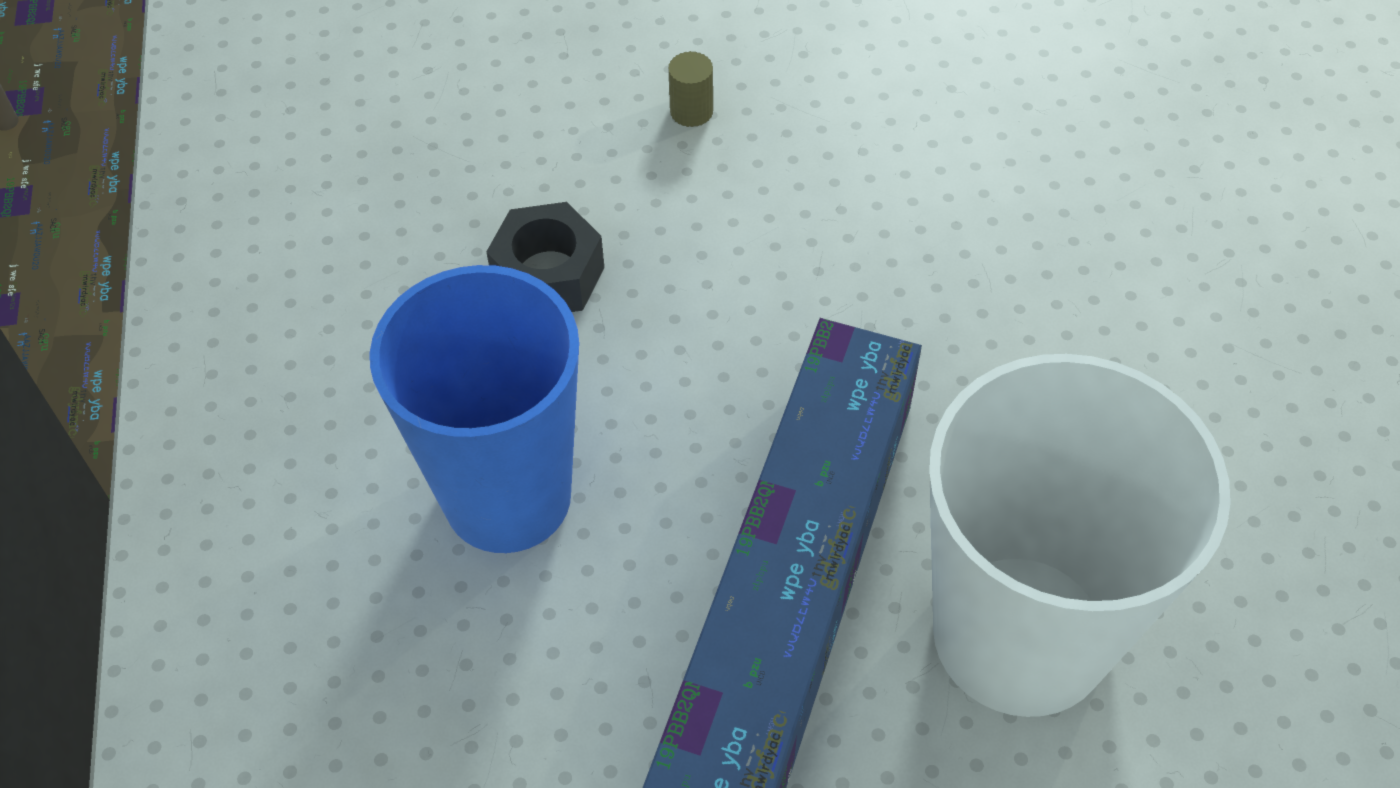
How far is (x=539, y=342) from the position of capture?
1.752 feet

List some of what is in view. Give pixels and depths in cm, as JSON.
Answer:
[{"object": "cap", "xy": [691, 89], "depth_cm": 65.7}]

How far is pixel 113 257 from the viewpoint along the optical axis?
6.057 ft

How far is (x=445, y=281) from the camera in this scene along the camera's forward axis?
517 mm

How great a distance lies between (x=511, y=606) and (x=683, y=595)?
5.9 cm

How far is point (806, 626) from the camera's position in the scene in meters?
0.50

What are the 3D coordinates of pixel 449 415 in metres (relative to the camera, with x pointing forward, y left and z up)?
(0.560, 0.087, -0.007)

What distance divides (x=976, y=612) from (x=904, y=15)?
1.093 feet

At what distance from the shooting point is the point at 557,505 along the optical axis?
555 millimetres

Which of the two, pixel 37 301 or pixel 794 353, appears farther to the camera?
pixel 37 301

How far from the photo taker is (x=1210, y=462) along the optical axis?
0.46 meters

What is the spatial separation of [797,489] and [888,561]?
0.05 m

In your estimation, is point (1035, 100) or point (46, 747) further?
point (46, 747)

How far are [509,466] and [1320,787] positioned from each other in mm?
279

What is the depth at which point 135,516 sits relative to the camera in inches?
22.66

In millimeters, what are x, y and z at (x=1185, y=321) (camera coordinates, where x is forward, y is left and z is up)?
(618, -186, 28)

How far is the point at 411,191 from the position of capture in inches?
25.90

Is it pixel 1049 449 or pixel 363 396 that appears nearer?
pixel 1049 449
